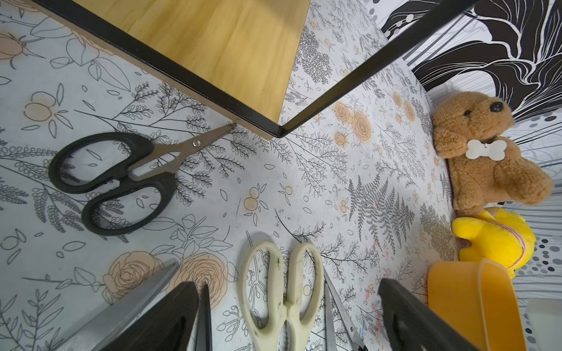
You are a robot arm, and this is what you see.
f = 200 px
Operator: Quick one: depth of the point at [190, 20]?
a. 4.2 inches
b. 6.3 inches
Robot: b
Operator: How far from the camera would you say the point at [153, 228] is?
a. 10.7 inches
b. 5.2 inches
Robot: b
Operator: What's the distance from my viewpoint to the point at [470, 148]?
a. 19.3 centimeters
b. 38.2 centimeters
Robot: b
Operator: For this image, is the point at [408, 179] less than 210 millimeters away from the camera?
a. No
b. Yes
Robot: a
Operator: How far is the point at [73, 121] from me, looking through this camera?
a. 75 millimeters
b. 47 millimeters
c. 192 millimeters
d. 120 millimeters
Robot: d
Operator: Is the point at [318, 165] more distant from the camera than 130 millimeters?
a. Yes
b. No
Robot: a
